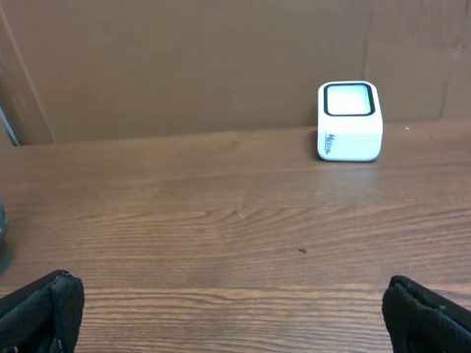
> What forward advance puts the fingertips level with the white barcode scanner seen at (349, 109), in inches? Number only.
15.9
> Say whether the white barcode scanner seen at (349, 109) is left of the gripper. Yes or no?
no
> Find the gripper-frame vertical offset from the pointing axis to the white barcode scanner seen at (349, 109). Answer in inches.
down: 1.8
